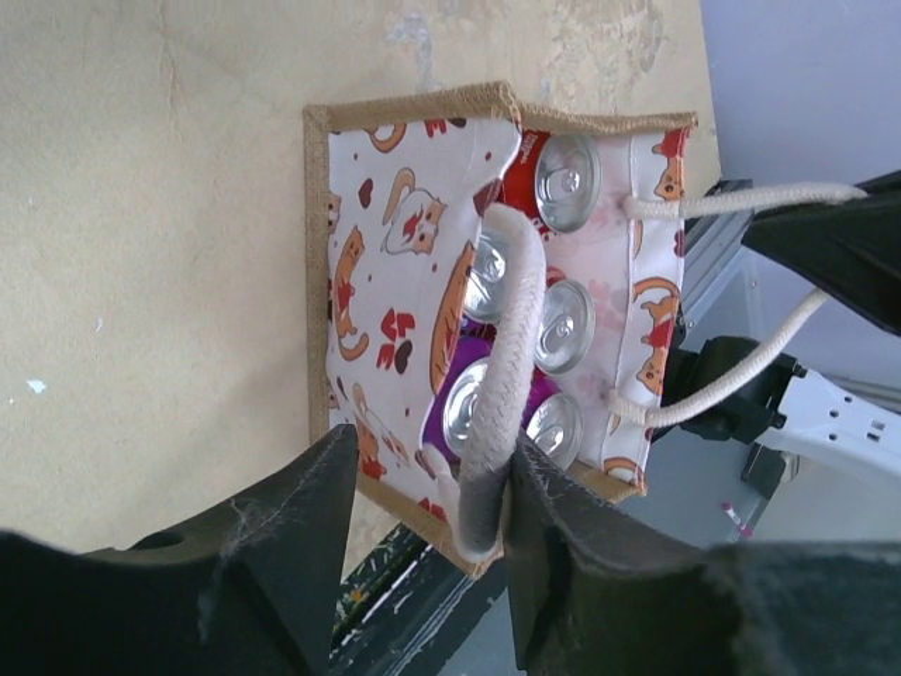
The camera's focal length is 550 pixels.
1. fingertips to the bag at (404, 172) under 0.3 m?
Yep.
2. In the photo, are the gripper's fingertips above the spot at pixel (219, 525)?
Yep.
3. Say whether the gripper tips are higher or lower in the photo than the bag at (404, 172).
Lower.
